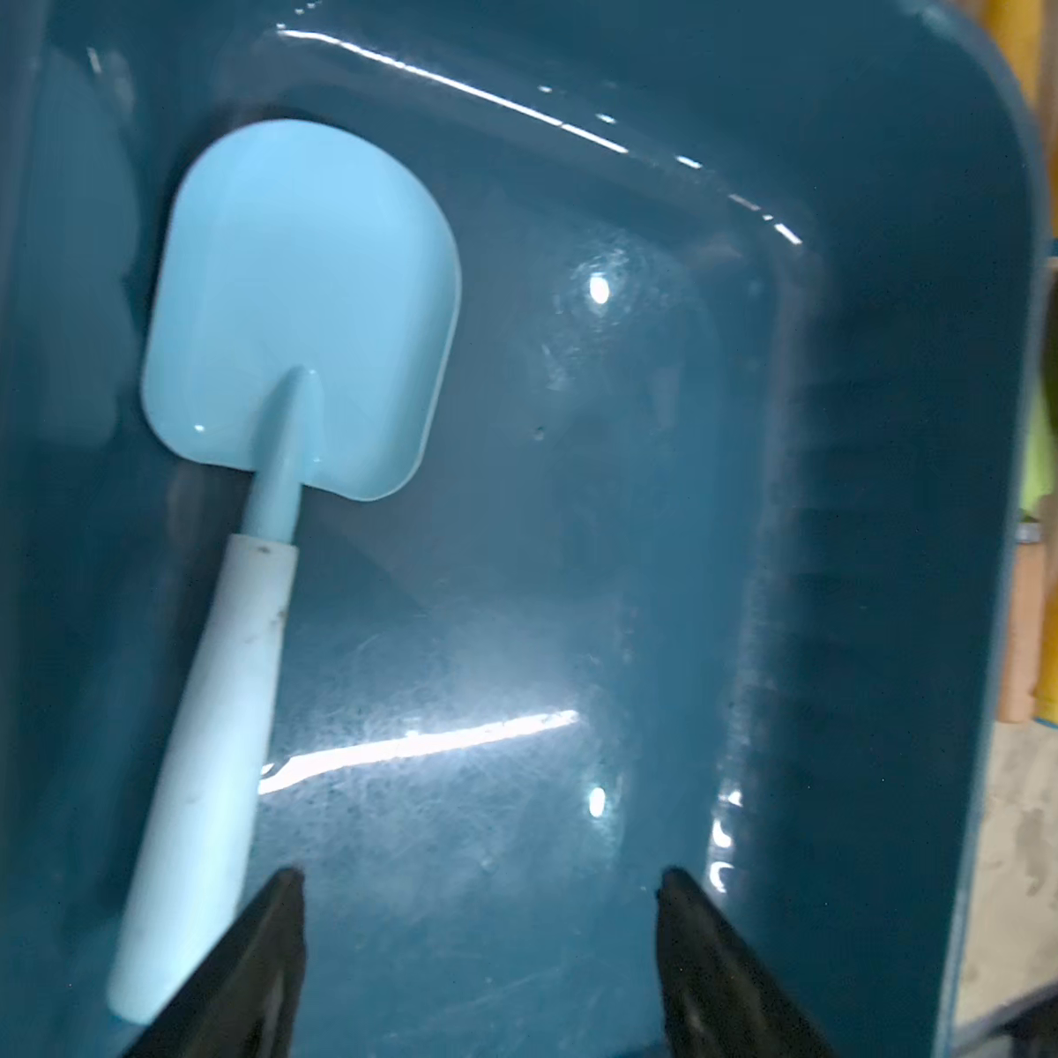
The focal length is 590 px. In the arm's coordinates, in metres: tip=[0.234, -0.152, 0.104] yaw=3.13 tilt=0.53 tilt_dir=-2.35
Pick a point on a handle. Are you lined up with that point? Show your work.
Handle: pixel (190, 872)
Going straight down, the gripper lands at: (382, 667)
Error right in the image: about -0.049 m
Error up in the image: about -0.026 m
Image right, in the arm's axes = (cos(yaw), sin(yaw)) = (cos(3.13), sin(3.13)) = (-1.000, 0.012)
Image up, in the arm's axes = (-sin(yaw), cos(yaw)) = (-0.012, -1.000)
Move = error right * image right + error up * image up = -0.049 * (-1.000, 0.012) + (-0.026) * (-0.012, -1.000) = (0.049, 0.025) m
New position = tip + move = (0.234, -0.152) + (0.049, 0.025) = (0.283, -0.127) m
Distance to move = sqrt(0.049^2 + 0.025^2) = 0.055 m
Lined up (within 0.02 m)? 0.055 >= 0.02, so no
